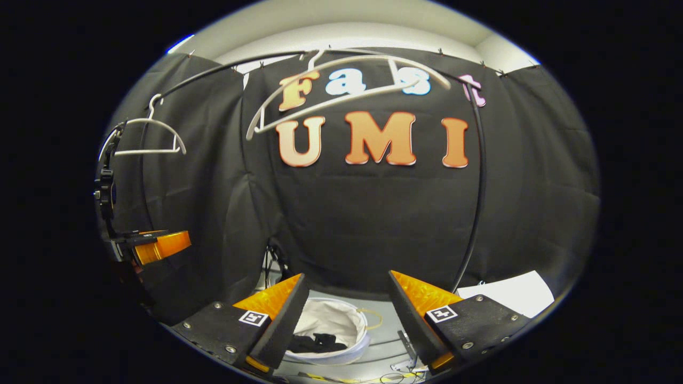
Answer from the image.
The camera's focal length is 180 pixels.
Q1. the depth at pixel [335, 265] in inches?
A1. 42.5

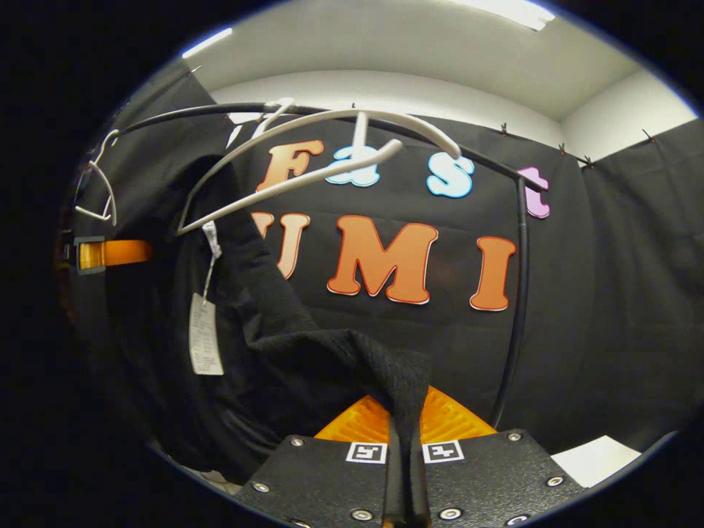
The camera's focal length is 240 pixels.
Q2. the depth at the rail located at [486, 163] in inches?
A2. 10.9

